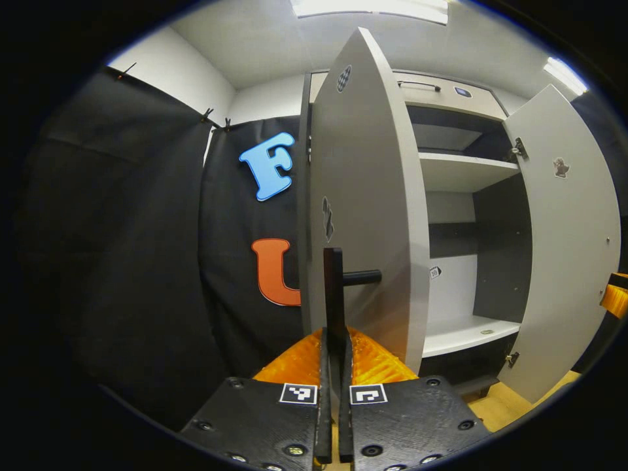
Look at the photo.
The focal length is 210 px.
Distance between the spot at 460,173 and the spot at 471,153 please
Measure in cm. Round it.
23 cm
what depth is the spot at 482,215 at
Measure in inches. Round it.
17 in
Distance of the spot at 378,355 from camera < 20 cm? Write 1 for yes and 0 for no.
1
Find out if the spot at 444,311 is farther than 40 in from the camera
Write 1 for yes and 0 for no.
0
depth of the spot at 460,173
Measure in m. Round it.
0.33 m
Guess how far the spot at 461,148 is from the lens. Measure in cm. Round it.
44 cm
